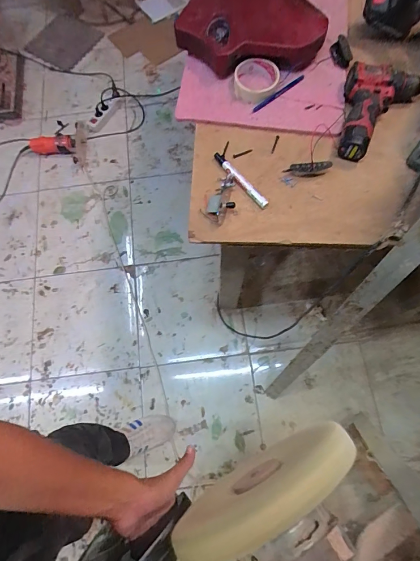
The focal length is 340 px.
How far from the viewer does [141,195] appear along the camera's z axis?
4.708 feet

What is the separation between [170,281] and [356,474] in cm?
89.7

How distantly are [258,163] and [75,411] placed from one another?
1.028m

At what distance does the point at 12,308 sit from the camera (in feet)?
4.278

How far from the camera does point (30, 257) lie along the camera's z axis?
1366 millimetres

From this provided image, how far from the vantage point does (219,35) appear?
2.297 ft

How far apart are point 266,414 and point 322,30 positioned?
1.068m

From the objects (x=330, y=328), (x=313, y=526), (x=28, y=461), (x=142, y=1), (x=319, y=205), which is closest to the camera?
(x=28, y=461)

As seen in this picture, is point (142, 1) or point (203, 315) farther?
point (142, 1)

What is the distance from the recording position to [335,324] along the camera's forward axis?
722mm

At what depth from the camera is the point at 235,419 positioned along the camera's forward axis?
3.825 ft

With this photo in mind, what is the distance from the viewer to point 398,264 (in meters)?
0.541

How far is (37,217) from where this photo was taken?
4.640 feet

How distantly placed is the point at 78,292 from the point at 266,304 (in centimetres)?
72.4

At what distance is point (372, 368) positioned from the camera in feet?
3.886

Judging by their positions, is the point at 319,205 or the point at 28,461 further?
the point at 319,205

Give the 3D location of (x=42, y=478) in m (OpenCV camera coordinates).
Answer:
(-0.178, 0.210, 0.363)

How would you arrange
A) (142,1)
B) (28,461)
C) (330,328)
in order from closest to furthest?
(28,461), (330,328), (142,1)

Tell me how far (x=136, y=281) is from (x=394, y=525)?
105.5 centimetres

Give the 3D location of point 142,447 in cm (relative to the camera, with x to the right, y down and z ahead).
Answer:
(-21.8, 53.7, 110.1)

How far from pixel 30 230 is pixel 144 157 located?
22.07 inches

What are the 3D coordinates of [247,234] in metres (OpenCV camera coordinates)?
(0.066, -0.081, 0.605)
